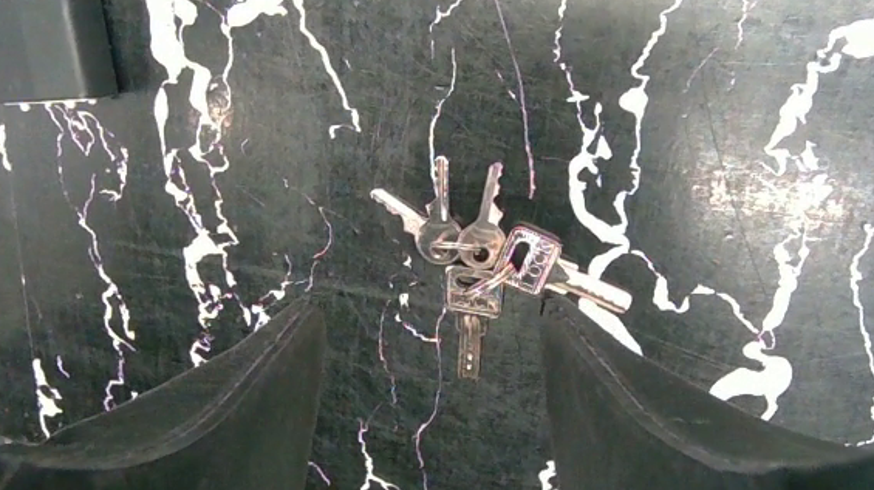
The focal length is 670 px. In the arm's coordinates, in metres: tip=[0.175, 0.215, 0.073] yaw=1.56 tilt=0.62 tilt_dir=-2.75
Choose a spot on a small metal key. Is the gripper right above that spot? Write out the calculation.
Small metal key: at (480, 237)
Going straight down, the gripper lands at: (460, 227)
Error right in the picture ≈ 0.006 m
Error up in the picture ≈ -0.003 m
Picture right, in the arm's axes = (cos(yaw), sin(yaw)) = (cos(1.56), sin(1.56)) = (0.011, 1.000)
Picture up, in the arm's axes = (-sin(yaw), cos(yaw)) = (-1.000, 0.011)
Move = error right · picture right + error up · picture up = 0.006 · (0.011, 1.000) + (-0.003) · (-1.000, 0.011) = (0.003, 0.006) m
New position = tip + move = (0.175, 0.215) + (0.003, 0.006) = (0.178, 0.221) m
Distance to move = √(0.003² + 0.006²) = 0.007 m
Lined up (within 0.02 m)? 0.007 < 0.02, so yes
